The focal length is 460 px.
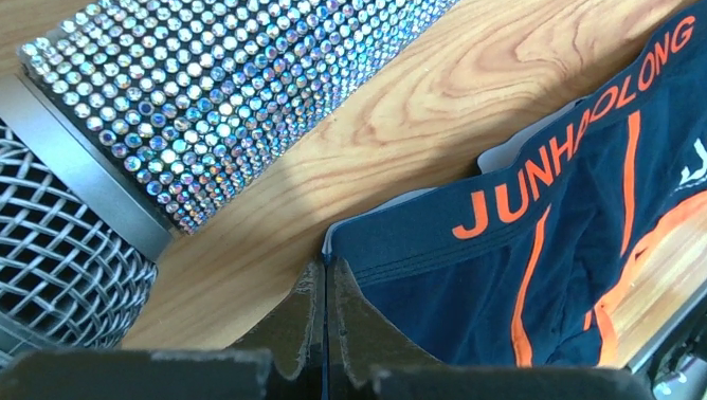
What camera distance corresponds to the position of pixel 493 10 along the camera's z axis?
0.16 m

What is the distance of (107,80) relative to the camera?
0.201ft

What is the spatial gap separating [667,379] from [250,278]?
636mm

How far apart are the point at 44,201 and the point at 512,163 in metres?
0.16

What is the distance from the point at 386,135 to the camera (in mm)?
151

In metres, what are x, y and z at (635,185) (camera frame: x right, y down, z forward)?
(0.158, -0.008, 0.265)

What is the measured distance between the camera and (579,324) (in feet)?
0.98

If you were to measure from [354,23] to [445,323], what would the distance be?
0.14 metres

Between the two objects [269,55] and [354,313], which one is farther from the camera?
[354,313]

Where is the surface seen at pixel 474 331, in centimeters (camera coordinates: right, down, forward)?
(5.3, 5.9, 20.4)

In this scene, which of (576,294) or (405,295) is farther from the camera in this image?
(576,294)

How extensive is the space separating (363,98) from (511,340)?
0.509 ft

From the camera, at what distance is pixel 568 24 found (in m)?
0.19

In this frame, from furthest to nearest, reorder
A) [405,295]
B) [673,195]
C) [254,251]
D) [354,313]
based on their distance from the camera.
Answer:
[673,195], [405,295], [254,251], [354,313]

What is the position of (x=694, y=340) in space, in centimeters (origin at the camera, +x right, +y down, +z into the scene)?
(41.1, 17.0, 56.3)

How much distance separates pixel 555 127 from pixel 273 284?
12.6cm

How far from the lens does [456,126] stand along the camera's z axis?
0.17m

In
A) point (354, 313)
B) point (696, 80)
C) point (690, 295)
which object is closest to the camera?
point (354, 313)

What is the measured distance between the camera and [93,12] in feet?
0.21

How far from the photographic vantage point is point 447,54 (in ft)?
0.51

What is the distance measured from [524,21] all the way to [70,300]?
171 millimetres

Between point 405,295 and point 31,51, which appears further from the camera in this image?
point 405,295

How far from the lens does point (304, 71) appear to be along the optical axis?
0.248ft
